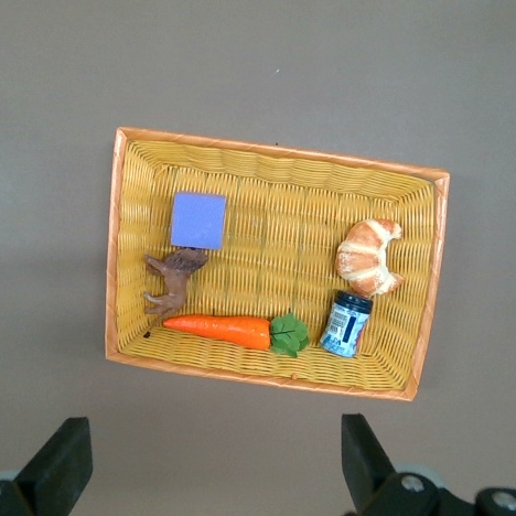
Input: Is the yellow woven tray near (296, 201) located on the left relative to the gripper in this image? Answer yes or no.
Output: no
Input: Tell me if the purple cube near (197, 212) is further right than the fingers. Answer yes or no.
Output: no
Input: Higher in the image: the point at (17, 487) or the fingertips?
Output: the fingertips
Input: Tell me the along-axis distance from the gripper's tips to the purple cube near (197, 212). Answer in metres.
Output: 0.345
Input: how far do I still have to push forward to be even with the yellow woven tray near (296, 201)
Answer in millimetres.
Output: 403
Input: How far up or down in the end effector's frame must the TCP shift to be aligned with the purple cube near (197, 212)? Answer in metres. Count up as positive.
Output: 0.083
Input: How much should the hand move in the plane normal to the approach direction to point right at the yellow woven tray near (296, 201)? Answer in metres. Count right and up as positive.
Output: (0.079, 0.098)
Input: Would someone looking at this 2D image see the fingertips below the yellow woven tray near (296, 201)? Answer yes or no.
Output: yes
